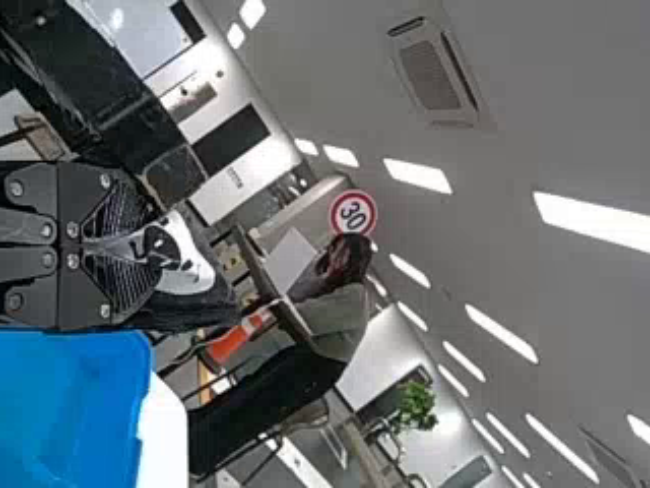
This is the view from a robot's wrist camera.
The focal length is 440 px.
closer to camera: the spot at (618,409) or the spot at (399,330)? Answer in JSON. -> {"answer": "spot at (618,409)"}
Can you tell how far the spot at (358,210) is from the camera, in centimeters? Roughly is fine. Answer in JSON. -> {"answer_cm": 411}
distance camera the spot at (307,354)
Report lengths in centimeters. Roughly is fine. Answer in JSON. -> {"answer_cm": 220}
How far is the spot at (399,330) away from the spot at (147,430), in centimeters? Roughly is fine. Answer in JSON. -> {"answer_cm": 715}
the depth at the spot at (435,464), in centimeters? Roughly is fine. Answer in JSON. -> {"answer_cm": 731}
